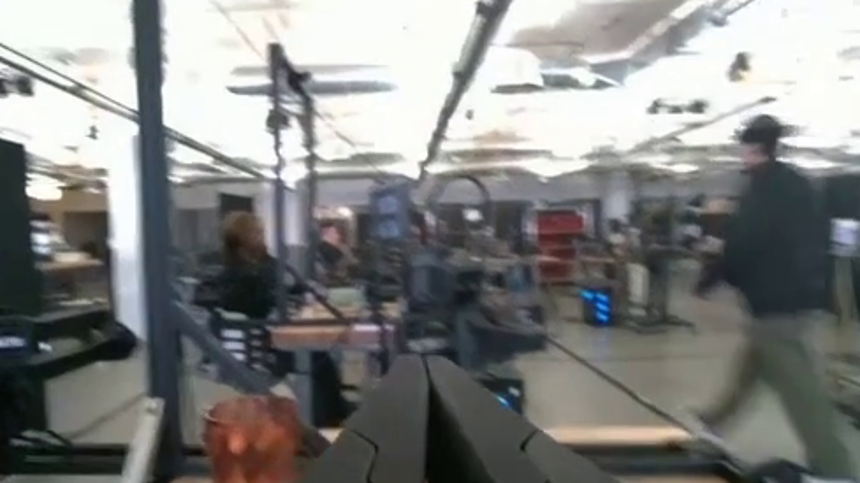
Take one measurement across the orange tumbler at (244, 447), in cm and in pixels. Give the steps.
Actual size ≈ 8.4 cm
Endpoints: (206, 447), (298, 447)
Apparent size = 298 - 206 = 92 px
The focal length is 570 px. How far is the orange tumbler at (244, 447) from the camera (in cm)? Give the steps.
Distance from the camera = focal length * actual size / apparent size = 570 * 8.4 / 92 = 52.0 cm
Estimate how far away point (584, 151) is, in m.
4.24
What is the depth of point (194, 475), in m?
0.75
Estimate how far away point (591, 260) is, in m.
4.33
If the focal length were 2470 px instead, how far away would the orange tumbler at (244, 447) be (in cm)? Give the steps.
Distance from the camera = focal length * actual size / apparent size = 2470 * 8.4 / 92 = 225.5 cm
